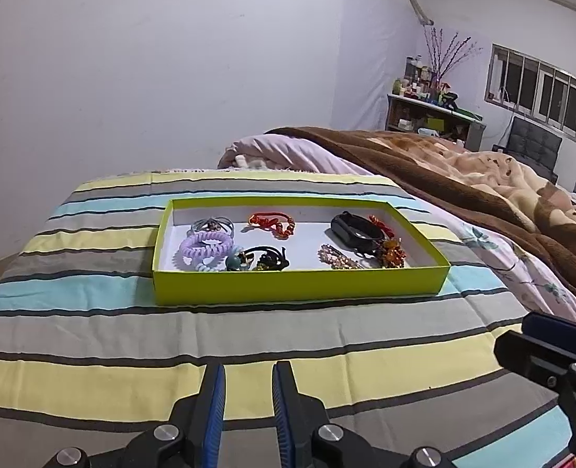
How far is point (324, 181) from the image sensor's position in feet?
1.850

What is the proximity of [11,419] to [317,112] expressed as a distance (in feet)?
6.623

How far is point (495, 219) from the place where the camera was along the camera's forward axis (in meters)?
0.689

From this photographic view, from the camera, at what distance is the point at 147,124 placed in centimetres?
123.9

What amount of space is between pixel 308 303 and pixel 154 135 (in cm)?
127.6

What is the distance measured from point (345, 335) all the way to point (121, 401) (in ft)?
0.562

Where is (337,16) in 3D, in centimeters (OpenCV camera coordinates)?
(34.5, -138.9, 168.7)

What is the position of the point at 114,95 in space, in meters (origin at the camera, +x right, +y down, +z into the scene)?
(-0.672, -0.593, 1.084)

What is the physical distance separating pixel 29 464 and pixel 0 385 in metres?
0.073

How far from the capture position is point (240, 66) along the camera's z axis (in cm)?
142.4

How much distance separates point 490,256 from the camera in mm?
536

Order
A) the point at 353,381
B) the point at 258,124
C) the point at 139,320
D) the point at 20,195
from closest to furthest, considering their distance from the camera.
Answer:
the point at 353,381, the point at 139,320, the point at 20,195, the point at 258,124

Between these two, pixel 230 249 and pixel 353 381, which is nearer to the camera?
pixel 353 381

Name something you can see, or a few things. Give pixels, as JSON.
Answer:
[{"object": "tangled bracelets", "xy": [381, 246]}]

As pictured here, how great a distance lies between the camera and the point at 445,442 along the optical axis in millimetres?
159

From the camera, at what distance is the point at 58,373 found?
165 mm

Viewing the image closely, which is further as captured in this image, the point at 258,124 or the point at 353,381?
the point at 258,124

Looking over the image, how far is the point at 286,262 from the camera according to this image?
1.002ft
